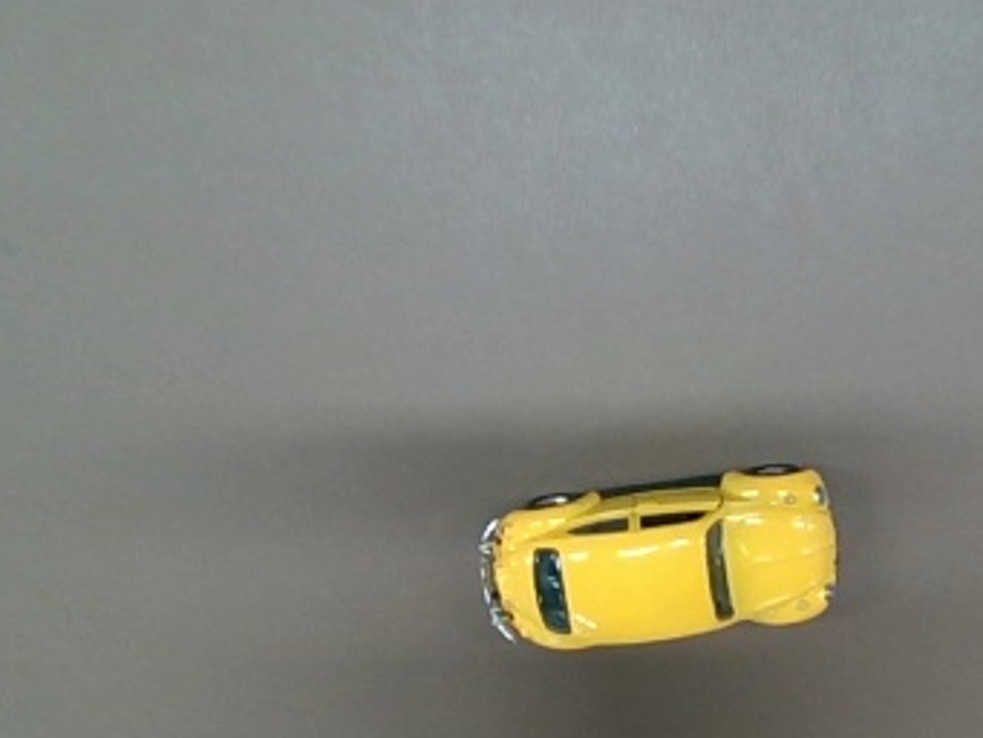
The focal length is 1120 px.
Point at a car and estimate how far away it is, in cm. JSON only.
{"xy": [655, 557], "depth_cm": 32.5}
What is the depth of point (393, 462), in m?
0.352
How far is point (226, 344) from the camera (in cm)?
34.6
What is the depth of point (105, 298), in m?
0.343
